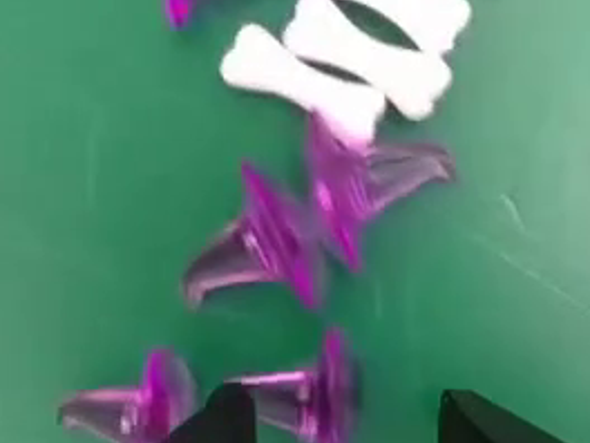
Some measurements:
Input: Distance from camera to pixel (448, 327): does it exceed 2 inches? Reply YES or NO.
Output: YES
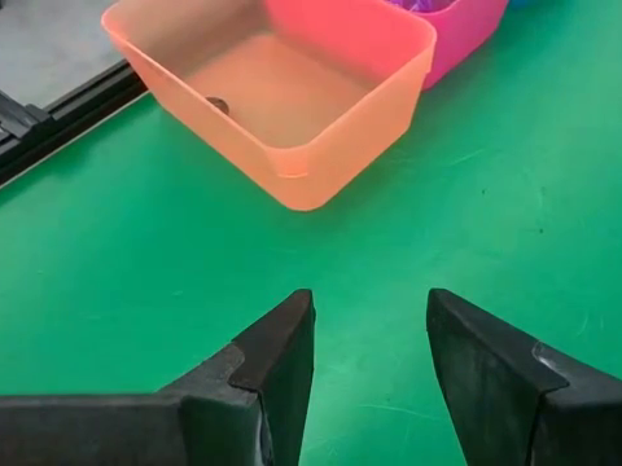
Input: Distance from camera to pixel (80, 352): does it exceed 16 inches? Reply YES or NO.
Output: NO
